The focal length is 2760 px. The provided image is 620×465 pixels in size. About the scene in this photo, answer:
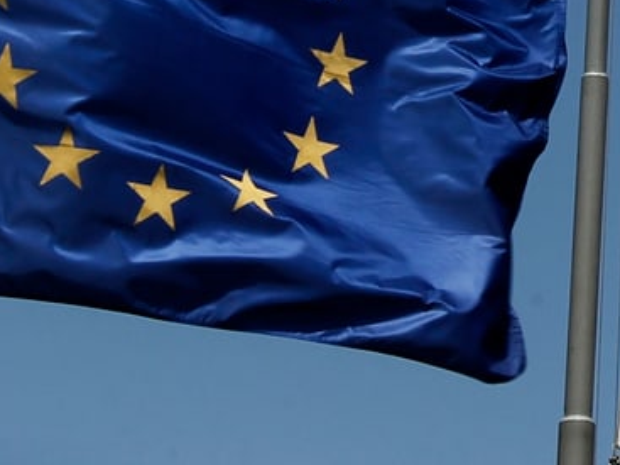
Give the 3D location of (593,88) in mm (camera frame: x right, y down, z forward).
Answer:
(1245, -630, 12070)

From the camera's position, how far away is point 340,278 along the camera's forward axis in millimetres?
12384

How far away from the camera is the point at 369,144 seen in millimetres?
12833

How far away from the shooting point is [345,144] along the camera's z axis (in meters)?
12.8

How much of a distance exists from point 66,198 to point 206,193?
69 centimetres

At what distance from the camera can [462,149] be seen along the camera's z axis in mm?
13023

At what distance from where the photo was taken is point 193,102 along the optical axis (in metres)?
12.5

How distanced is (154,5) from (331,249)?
1.37m

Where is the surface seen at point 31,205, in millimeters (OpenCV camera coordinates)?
(-1198, -116, 11900)

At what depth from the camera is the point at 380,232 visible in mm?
12637

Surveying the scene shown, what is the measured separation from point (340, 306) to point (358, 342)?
18 centimetres

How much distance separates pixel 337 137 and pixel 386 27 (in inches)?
25.9

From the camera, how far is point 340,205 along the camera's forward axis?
12.6 m

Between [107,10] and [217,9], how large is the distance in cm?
60

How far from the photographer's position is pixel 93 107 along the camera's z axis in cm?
1221

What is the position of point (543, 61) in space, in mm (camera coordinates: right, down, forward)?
(1136, -832, 13417)

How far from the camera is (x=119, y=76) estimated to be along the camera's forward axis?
1230cm

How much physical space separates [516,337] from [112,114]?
2.12 metres
